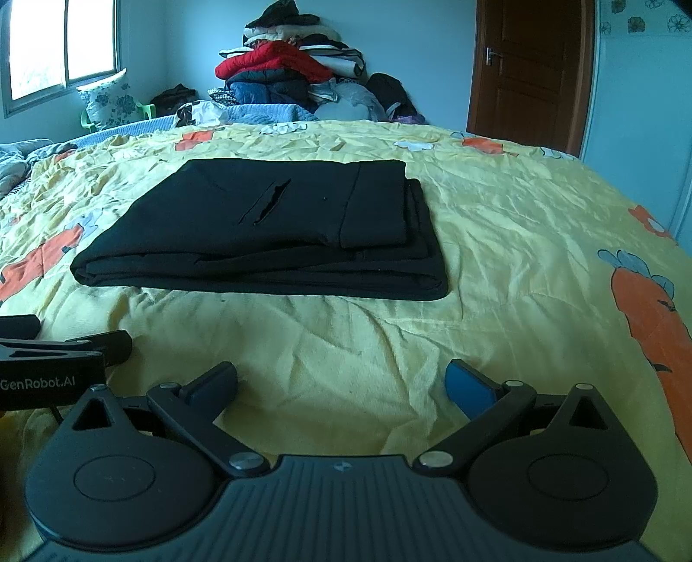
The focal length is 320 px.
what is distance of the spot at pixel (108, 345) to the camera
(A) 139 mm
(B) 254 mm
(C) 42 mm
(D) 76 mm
A
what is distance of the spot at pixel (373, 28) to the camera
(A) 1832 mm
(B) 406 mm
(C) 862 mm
A
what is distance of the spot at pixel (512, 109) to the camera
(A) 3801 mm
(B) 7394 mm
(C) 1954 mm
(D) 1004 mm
C
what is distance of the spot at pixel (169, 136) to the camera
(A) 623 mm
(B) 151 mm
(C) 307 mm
A
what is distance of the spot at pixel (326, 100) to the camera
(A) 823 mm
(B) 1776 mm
B
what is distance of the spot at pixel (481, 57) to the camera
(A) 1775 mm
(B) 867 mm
A
